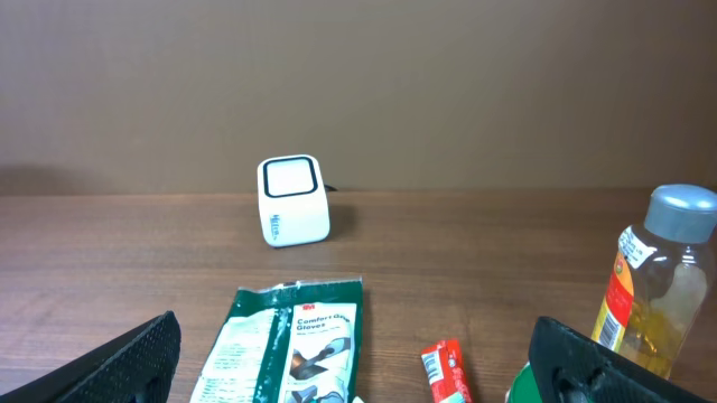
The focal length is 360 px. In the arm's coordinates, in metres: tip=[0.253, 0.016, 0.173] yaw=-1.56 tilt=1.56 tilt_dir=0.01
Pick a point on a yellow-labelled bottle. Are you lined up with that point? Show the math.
Yellow-labelled bottle: pixel (663, 269)
Going straight down, the gripper lands: below the picture
Offset right in the picture ≈ 0.180 m
Offset up in the picture ≈ 0.108 m
Picture right, in the arm's axes = (cos(yaw), sin(yaw)) = (cos(-1.56), sin(-1.56)) = (0.011, -1.000)
Picture up, in the arm's axes = (-sin(yaw), cos(yaw)) = (1.000, 0.011)
Move = offset right · picture right + offset up · picture up = 0.180 · (0.011, -1.000) + 0.108 · (1.000, 0.011) = (0.110, -0.179) m
Target = tip + move = (0.253, 0.016) + (0.110, -0.179) = (0.363, -0.163) m
Distance to move = √(0.110² + (-0.179)²) = 0.210 m
Lined up (within 0.02 m)? 0.210 ≥ 0.02, so no
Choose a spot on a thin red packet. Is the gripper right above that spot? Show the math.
Thin red packet: pixel (441, 357)
Going straight down, the gripper lands: below the picture
Offset right in the picture ≈ 0.060 m
Offset up in the picture ≈ 0.136 m
Picture right, in the arm's axes = (cos(yaw), sin(yaw)) = (cos(-1.56), sin(-1.56)) = (0.011, -1.000)
Picture up, in the arm's axes = (-sin(yaw), cos(yaw)) = (1.000, 0.011)
Move = offset right · picture right + offset up · picture up = 0.060 · (0.011, -1.000) + 0.136 · (1.000, 0.011) = (0.137, -0.059) m
Target = tip + move = (0.253, 0.016) + (0.137, -0.059) = (0.390, -0.043) m
Distance to move = √(0.137² + (-0.059)²) = 0.149 m
Lined up (within 0.02 m)? 0.149 ≥ 0.02, so no
